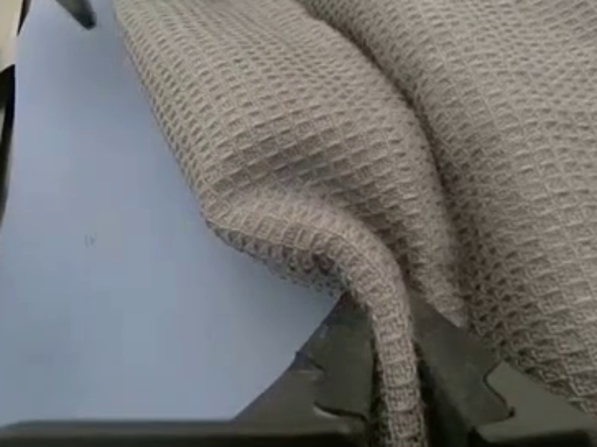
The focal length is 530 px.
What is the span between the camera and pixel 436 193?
0.393ft

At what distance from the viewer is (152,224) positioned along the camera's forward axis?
16.4cm

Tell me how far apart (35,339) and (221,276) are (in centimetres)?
6.3

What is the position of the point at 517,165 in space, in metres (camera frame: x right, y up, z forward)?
(0.050, 0.013, 0.117)

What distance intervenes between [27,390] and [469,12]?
162 millimetres

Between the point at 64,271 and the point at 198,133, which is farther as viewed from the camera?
the point at 64,271

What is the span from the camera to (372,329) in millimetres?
86

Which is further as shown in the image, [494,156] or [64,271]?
[64,271]

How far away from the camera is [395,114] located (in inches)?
4.70

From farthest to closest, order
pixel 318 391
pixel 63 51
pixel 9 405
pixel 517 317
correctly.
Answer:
1. pixel 63 51
2. pixel 9 405
3. pixel 517 317
4. pixel 318 391

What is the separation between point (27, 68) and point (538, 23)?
0.220 meters

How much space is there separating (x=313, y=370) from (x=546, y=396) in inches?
1.15

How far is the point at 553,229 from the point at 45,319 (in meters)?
0.143

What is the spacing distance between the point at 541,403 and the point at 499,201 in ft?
0.209

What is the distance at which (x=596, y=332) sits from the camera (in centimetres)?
9.9

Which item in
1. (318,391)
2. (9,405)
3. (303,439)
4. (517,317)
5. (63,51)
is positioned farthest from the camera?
(63,51)

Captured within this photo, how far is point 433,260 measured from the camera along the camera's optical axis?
110mm

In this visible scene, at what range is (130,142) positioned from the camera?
7.50 inches

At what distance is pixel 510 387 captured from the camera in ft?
0.213

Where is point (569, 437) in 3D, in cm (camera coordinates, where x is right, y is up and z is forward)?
(2.1, -1.6, 3.9)

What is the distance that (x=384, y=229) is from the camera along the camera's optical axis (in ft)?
0.364

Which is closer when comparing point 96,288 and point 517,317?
point 517,317

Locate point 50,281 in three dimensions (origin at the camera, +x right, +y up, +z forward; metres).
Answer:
(-0.077, -0.018, 0.172)
